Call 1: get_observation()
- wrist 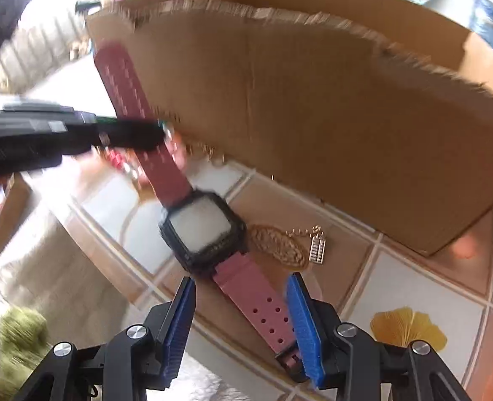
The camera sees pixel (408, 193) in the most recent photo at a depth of 4.5 inches.
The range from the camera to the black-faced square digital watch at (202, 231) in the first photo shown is 5.5 inches.
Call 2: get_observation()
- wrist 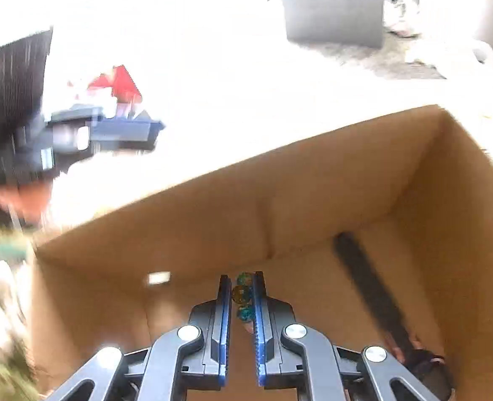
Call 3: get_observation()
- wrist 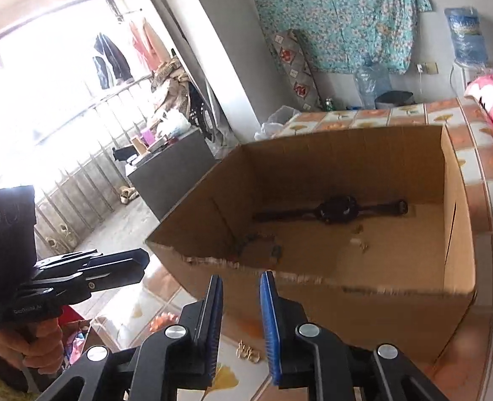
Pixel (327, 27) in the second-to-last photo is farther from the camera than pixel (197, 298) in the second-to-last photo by 35.5 inches.
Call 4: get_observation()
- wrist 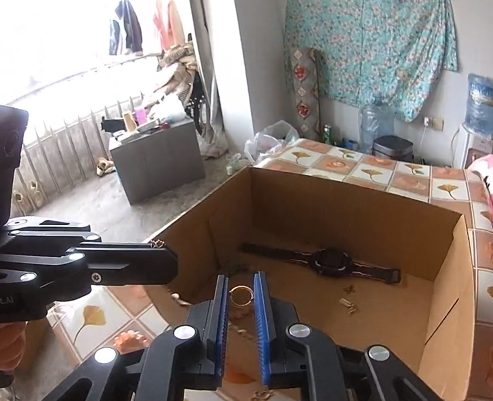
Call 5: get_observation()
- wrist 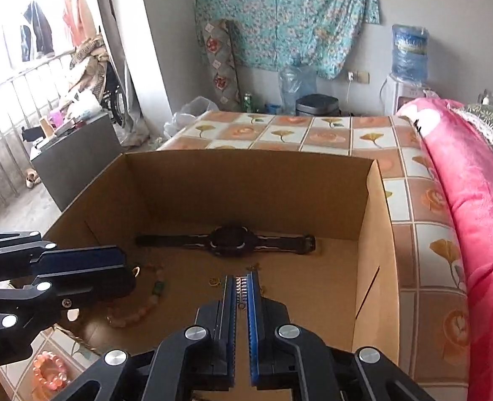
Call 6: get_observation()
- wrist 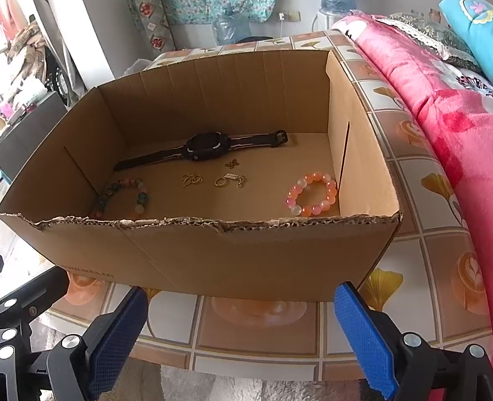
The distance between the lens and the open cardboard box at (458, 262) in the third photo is 5.4 inches.
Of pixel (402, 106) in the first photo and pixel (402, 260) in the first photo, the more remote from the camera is pixel (402, 260) in the first photo.
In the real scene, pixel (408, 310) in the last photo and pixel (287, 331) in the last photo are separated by 3.8 inches, point to point.
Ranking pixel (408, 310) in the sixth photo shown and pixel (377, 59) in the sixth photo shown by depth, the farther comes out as pixel (377, 59) in the sixth photo shown.
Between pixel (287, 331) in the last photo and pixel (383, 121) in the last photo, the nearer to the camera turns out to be pixel (287, 331) in the last photo.
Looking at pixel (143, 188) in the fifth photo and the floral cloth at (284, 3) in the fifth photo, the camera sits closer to pixel (143, 188) in the fifth photo.
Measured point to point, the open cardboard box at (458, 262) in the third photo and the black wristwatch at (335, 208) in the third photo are 8.0 inches apart.
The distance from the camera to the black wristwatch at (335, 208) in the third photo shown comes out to 13.3 inches.
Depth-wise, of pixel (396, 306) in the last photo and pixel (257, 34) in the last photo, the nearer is pixel (396, 306) in the last photo.
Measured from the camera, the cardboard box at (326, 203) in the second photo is 5.9 inches away.
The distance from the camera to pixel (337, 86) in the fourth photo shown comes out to 70.3 inches.
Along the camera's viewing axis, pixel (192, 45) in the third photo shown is 64.7 inches out.
